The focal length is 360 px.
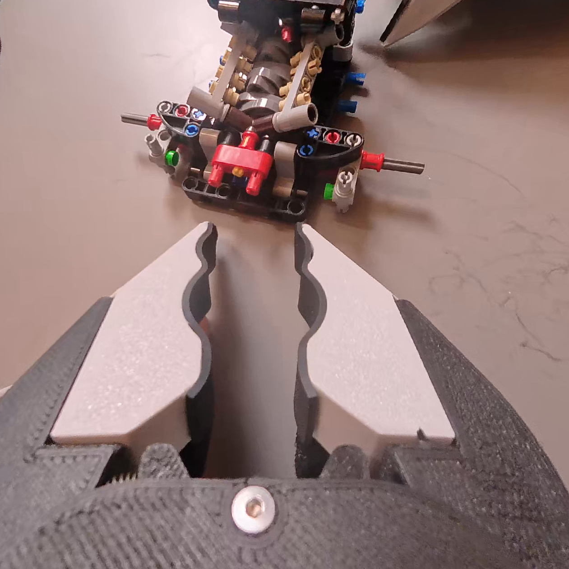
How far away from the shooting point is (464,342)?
14.2 cm

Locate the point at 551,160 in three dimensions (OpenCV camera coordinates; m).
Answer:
(0.108, -0.052, 0.156)

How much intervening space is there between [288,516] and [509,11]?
228 millimetres

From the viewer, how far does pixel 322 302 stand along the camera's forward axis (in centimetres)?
9.6

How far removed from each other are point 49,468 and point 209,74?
18.6 cm

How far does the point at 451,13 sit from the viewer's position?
6.93 inches

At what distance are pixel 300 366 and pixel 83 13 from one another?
0.812 feet

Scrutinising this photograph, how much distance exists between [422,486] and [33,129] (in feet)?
0.75

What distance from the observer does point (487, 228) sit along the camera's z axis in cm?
15.1

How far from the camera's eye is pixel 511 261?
0.15m

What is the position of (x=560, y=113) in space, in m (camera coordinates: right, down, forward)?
(0.116, -0.074, 0.160)

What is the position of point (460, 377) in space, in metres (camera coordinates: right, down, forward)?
(0.035, 0.018, 0.079)

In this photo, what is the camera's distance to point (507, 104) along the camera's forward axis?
16.3cm

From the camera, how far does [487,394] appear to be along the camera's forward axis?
7.6 centimetres

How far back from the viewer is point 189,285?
9.7cm

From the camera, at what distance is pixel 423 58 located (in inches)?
6.76

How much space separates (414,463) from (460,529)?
0.01 m
